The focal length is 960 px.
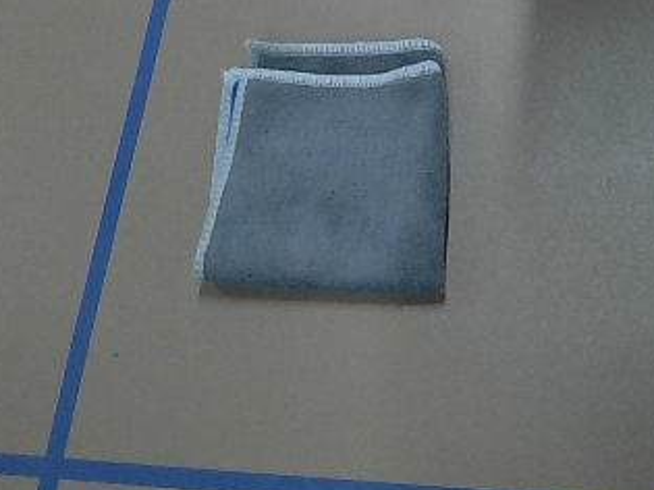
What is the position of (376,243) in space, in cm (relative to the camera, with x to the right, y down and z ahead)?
(2.4, 0.0, 46.0)

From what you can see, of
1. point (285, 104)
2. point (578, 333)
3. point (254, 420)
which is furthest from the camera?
point (285, 104)

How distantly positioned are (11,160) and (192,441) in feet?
0.640

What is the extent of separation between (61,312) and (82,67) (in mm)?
143

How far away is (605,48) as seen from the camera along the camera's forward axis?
18.55 inches

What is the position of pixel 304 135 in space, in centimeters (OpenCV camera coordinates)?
(-1.1, -5.5, 49.1)

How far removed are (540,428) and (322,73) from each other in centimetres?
21.3

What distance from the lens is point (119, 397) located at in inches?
19.05

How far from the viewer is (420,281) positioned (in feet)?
1.470

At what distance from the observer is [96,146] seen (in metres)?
0.538

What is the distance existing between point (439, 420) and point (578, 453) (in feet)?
0.211

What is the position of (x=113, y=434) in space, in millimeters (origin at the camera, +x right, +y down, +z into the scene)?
(-101, 91, 478)

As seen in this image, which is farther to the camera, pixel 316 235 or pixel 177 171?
pixel 177 171

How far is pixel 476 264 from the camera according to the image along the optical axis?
1.487 feet

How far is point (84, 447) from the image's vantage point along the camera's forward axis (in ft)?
1.576

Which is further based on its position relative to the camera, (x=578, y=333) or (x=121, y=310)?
(x=121, y=310)

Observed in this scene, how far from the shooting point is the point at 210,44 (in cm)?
54.1

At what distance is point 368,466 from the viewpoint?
0.436 m

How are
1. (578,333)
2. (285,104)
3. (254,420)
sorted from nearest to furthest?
(578,333), (254,420), (285,104)

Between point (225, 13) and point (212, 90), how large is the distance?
0.157 feet

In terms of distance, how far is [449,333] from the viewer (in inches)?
17.55

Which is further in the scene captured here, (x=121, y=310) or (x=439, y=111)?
(x=121, y=310)

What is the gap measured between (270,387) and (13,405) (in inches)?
5.25
